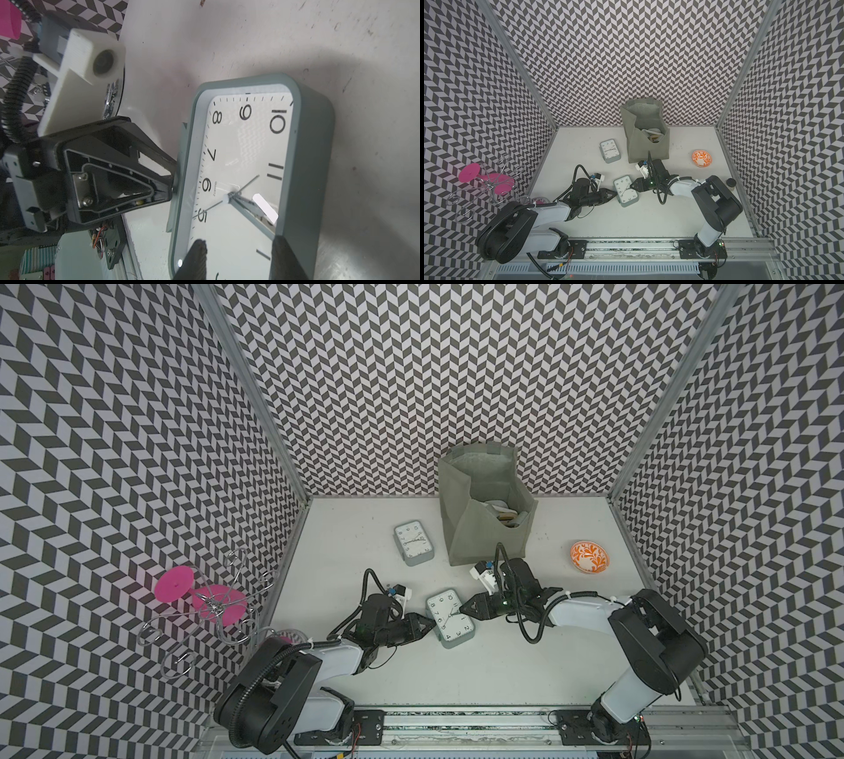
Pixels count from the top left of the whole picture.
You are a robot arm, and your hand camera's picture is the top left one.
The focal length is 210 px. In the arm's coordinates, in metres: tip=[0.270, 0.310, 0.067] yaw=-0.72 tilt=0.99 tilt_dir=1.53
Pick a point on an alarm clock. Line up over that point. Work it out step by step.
Alarm clock: pixel (241, 163)
Spot straight below the gripper: (292, 233)
Gap right in the picture: about -0.021 m
Gap up in the picture: about 0.040 m
Picture right, in the arm's axes = (cos(yaw), sin(yaw)) = (cos(-0.72), sin(-0.72)) = (0.752, -0.659)
Picture up, in the arm's axes = (-sin(yaw), cos(yaw)) = (0.659, 0.752)
Move = gap right * picture right + gap up * picture up = -0.021 * (0.752, -0.659) + 0.040 * (0.659, 0.752) = (0.011, 0.044) m
Goal = tip + move = (0.270, 0.310) + (0.011, 0.044) = (0.281, 0.354) m
Length of the move = sqrt(0.011^2 + 0.044^2) = 0.045 m
Lined up already (within 0.02 m)? 0.045 >= 0.02, so no
